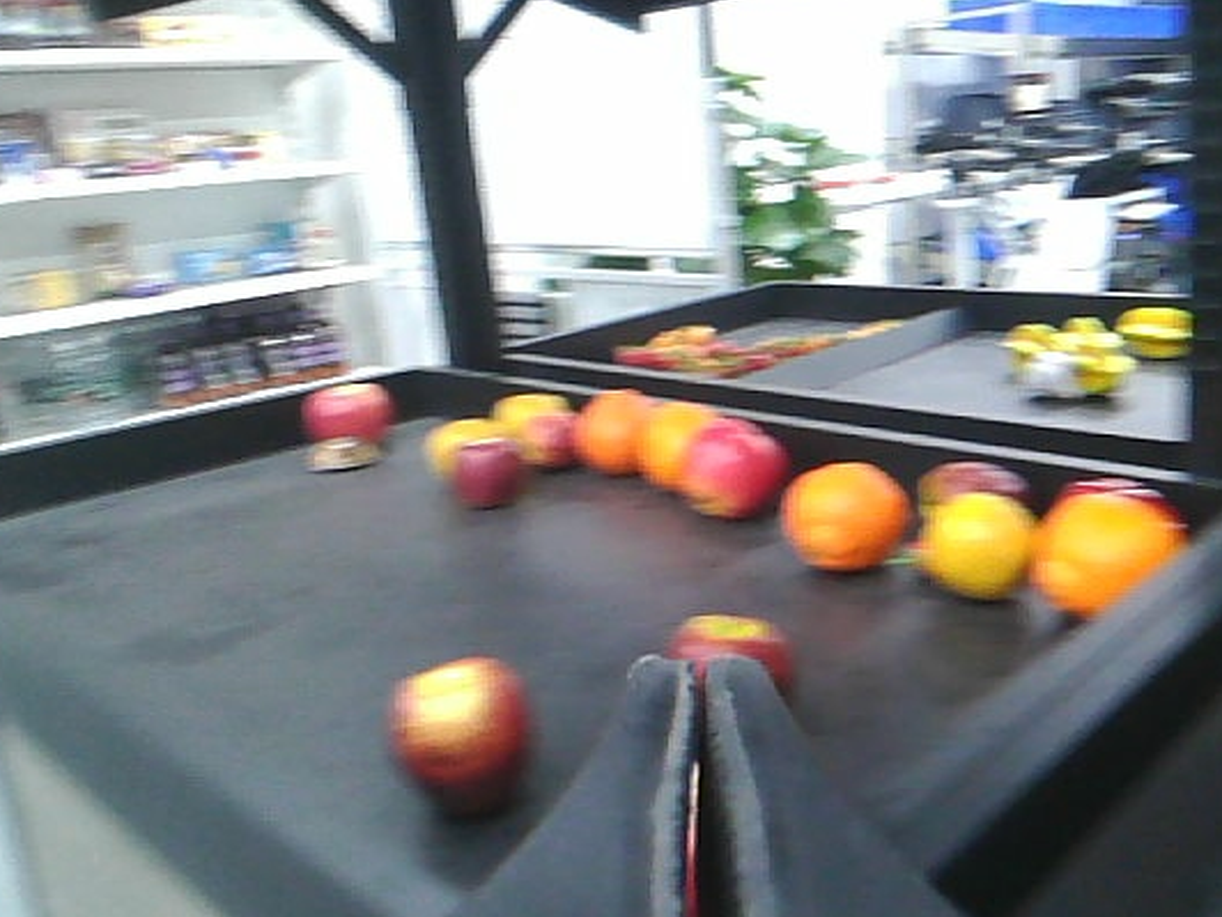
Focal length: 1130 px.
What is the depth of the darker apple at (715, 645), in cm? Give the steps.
Physical size ≈ 7.1 cm
Endpoints: (674, 637), (790, 662)
Apparent size = √((790 − 674)² + (662 − 637)²) = 119 px
Distance = focal length × physical size ÷ apparent size = 1130 × 7.1 ÷ 119 = 67.4 cm
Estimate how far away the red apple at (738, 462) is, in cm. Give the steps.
Physical size ≈ 9.7 cm
Endpoints: (702, 510), (763, 429)
Apparent size = √((763 − 702)² + (510 − 429)²) = 101 px
Distance = focal length × physical size ÷ apparent size = 1130 × 9.7 ÷ 101 = 108.5 cm
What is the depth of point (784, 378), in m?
1.55
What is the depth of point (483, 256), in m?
1.58
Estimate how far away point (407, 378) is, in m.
1.59
